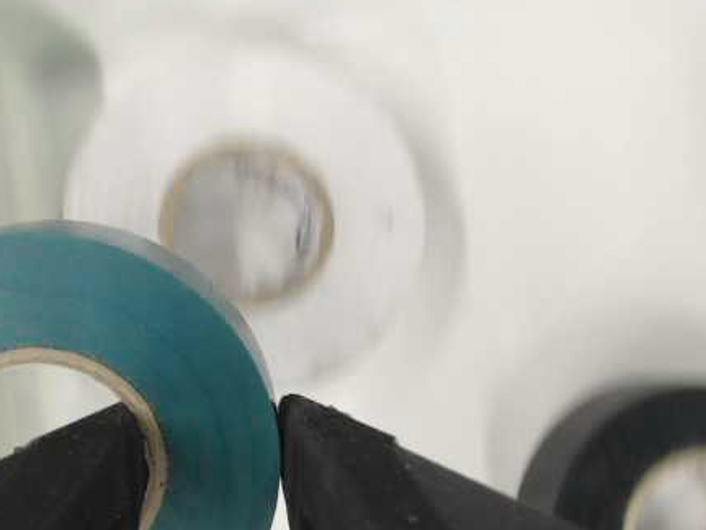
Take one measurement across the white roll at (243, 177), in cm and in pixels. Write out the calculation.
Real span ≈ 7.0 cm
Opposite edges: (131, 91), (399, 299)
Span in the image = sqrt((399 - 131)^2 + (299 - 91)^2) = 339 px
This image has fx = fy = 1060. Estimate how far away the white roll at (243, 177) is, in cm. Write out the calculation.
Distance from the camera = focal length * real span / span in the image = 1060 * 7.0 / 339 = 21.9 cm
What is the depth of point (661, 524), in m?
0.248
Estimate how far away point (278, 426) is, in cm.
14.1
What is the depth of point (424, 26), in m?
0.242
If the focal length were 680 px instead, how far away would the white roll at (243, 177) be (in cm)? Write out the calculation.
Distance from the camera = focal length * real span / span in the image = 680 * 7.0 / 339 = 14.0 cm
